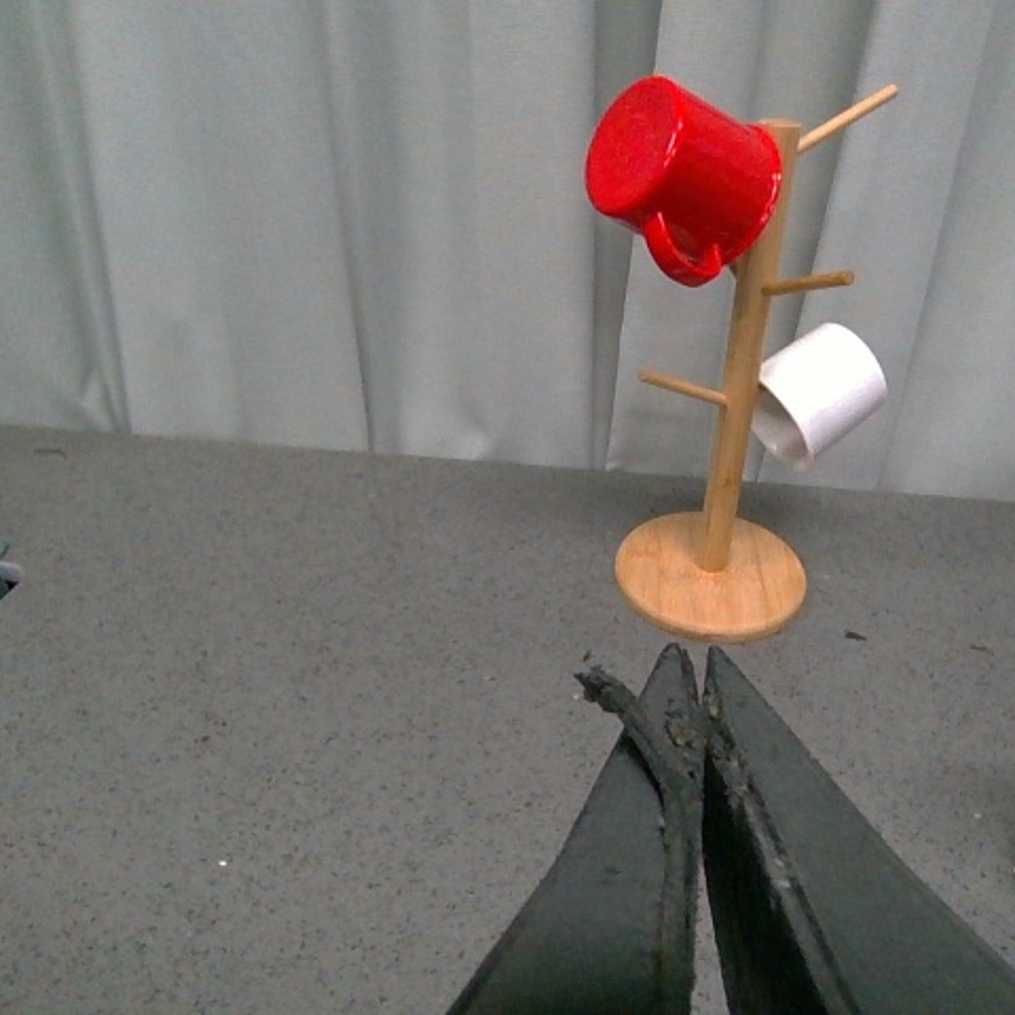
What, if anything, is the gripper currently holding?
Nothing
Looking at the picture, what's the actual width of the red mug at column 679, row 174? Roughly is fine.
Maybe 4 inches.
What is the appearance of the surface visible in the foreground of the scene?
Grey and speckled
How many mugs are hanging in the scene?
Two
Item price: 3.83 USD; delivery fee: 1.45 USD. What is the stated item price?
The stated item price is 3.83 USD.
